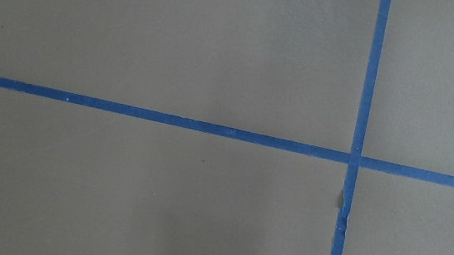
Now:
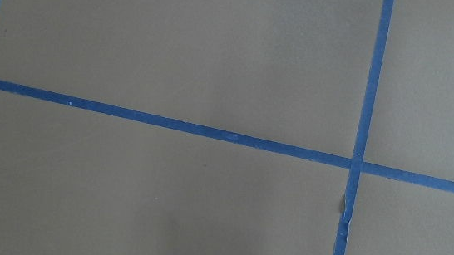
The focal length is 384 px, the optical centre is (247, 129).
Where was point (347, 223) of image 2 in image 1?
[345, 217]
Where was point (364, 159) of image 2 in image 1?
[363, 154]
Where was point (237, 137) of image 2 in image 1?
[235, 132]
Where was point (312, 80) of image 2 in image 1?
[310, 74]
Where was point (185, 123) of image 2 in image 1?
[182, 118]
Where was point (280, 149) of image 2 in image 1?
[278, 144]
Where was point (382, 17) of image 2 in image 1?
[380, 12]
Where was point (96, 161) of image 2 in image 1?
[93, 157]
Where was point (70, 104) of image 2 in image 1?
[67, 100]
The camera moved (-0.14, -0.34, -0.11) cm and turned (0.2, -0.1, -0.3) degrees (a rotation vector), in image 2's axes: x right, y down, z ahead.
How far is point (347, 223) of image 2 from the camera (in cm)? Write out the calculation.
Same point in image 1: (345, 217)
Lens distortion: small
Corrected for the turn = (345, 217) rotated by (-0.2, 0.1, 0.3) degrees = (345, 219)
Disparity in y = 219 − 223 = -4 px, too small to triangulate
Depth by eye ≈ 35.7 cm
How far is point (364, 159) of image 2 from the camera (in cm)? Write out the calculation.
Same point in image 1: (363, 154)
Lens distortion: small
Corrected for the turn = (363, 154) rotated by (-0.2, 0.1, 0.3) degrees = (364, 156)
Disparity in y = 156 − 159 = -3 px, too small to triangulate
Depth by eye ≈ 36.5 cm
